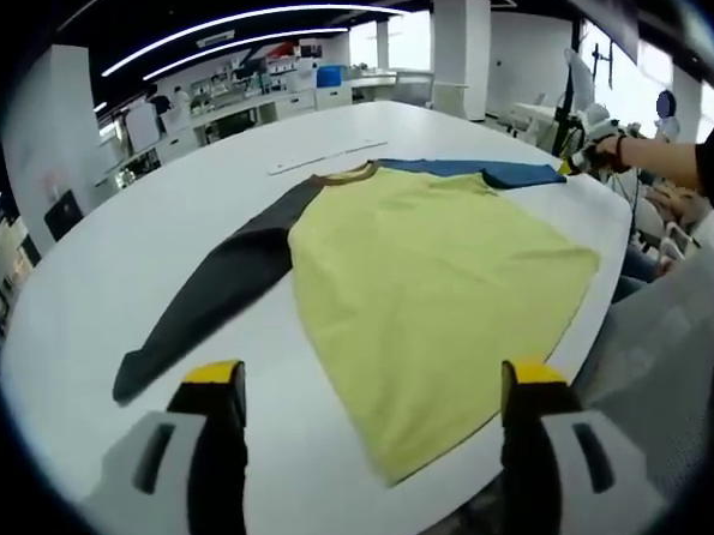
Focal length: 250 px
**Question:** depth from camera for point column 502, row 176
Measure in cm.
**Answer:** 41.1 cm

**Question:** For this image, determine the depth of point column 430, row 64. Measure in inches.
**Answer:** 150.6 in

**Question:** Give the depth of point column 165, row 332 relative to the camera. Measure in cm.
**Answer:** 22.3 cm

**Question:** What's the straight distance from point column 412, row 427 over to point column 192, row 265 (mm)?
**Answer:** 334 mm

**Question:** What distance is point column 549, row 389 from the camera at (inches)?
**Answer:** 2.7 in

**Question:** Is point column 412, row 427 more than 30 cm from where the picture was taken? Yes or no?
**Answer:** No

